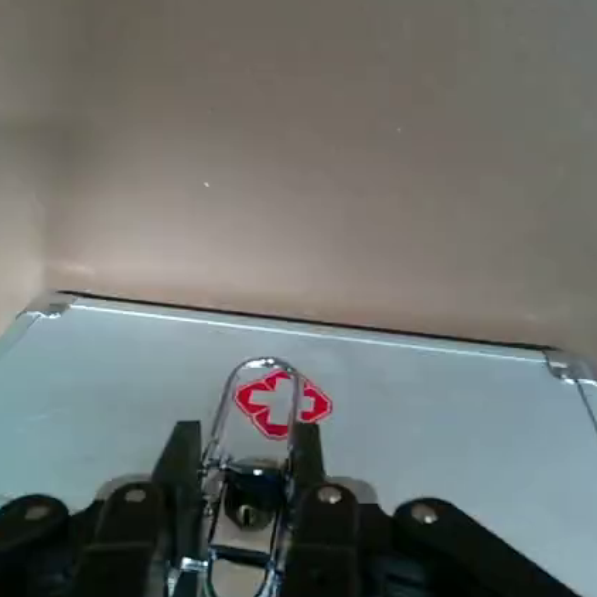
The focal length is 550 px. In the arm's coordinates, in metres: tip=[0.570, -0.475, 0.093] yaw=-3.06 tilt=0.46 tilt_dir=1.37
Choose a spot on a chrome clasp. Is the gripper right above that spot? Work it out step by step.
Chrome clasp: pixel (246, 483)
Going straight down, the gripper lands at: (249, 451)
Offset right in the image ≈ 0.001 m
Offset up in the image ≈ 0.002 m
Image right, in the arm's axes = (cos(yaw), sin(yaw)) = (cos(-3.06), sin(-3.06)) = (-0.997, -0.082)
Image up, in the arm's axes = (-sin(yaw), cos(yaw)) = (0.082, -0.997)
Move = offset right × image right + offset up × image up = 0.001 × (-0.997, -0.082) + 0.002 × (0.082, -0.997) = (-0.001, -0.002) m
Target = tip + move = (0.570, -0.475) + (-0.001, -0.002) = (0.569, -0.477) m
Distance to move = √((-0.001)² + (-0.002)²) = 0.002 m
Lined up (within 0.02 m)? 0.002 < 0.02, so yes
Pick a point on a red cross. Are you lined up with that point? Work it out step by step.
Red cross: pixel (285, 406)
Going straight down, the gripper lands at: (249, 451)
Offset right in the image ≈ 0.005 m
Offset up in the image ≈ -0.016 m, ignoring height (the point only appears above the landing spot because of the viewpoint)
Image right, in the arm's axes = (cos(yaw), sin(yaw)) = (cos(-3.06), sin(-3.06)) = (-0.997, -0.082)
Image up, in the arm's axes = (-sin(yaw), cos(yaw)) = (0.082, -0.997)
Move = offset right × image right + offset up × image up = 0.005 × (-0.997, -0.082) + (-0.016) × (0.082, -0.997) = (-0.006, 0.016) m
Target = tip + move = (0.570, -0.475) + (-0.006, 0.016) = (0.564, -0.459) m
Distance to move = √((-0.006)² + 0.016²) = 0.017 m
Lined up (within 0.02 m)? 0.017 < 0.02, so yes
